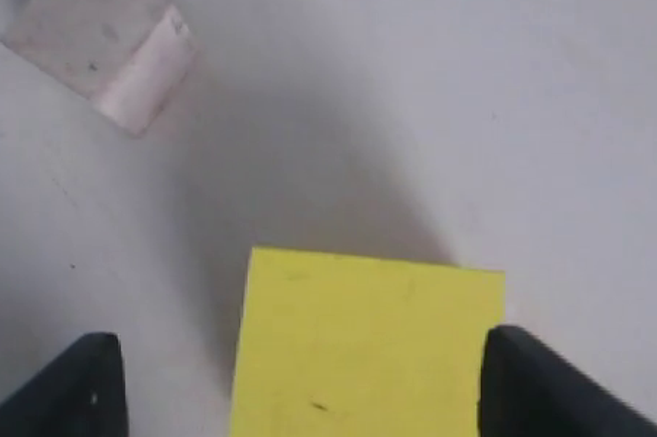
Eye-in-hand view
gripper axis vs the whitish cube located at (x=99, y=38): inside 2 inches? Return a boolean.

False

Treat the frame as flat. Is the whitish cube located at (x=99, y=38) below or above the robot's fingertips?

Above.

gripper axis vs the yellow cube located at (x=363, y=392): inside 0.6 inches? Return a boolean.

False

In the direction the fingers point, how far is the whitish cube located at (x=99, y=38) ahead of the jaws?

5 inches.

